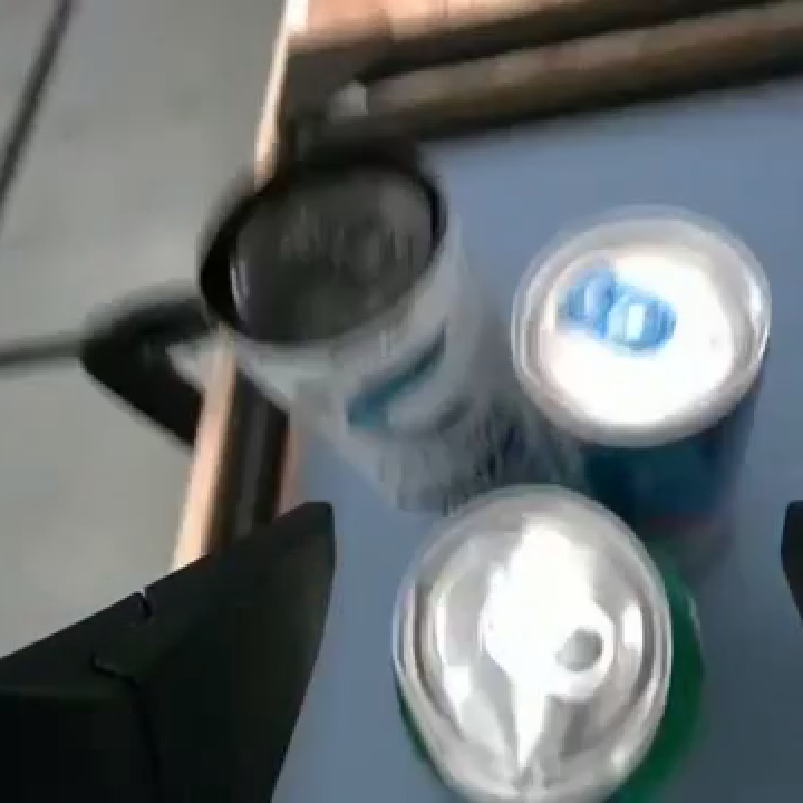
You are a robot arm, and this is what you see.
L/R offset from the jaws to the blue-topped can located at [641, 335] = right by 1.9 cm
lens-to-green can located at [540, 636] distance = 13.3 cm
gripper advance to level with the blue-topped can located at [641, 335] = 4.2 cm
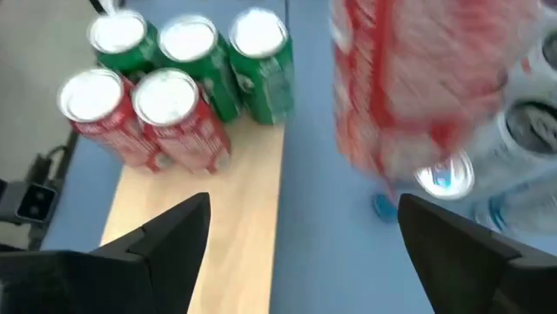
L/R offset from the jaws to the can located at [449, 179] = right by 13.1 cm
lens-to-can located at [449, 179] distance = 23.8 cm
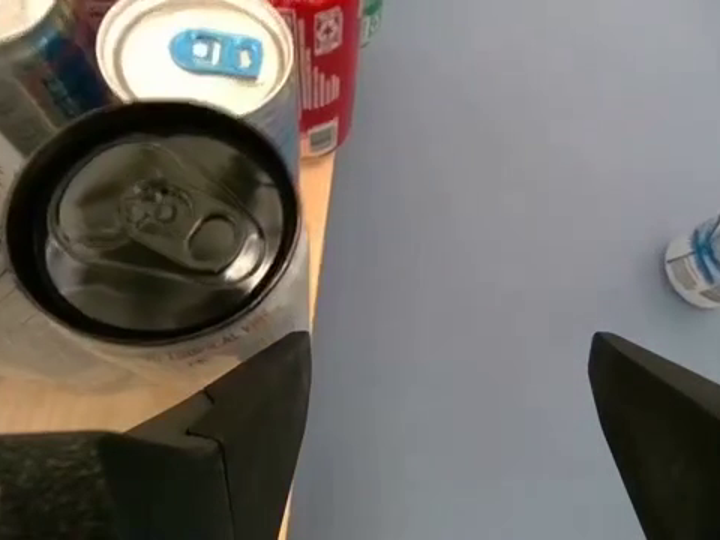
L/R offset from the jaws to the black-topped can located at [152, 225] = left by 6.3 cm
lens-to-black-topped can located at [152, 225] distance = 9.7 cm
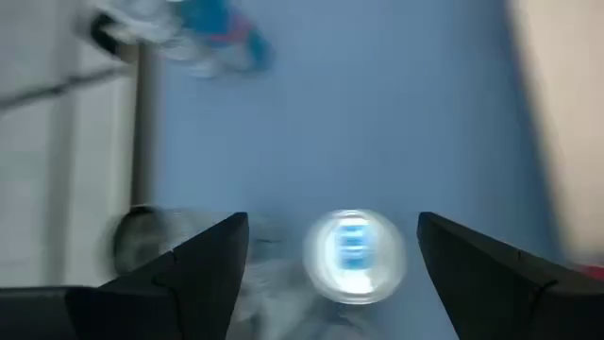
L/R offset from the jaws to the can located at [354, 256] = right by 1.7 cm
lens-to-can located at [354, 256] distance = 16.9 cm
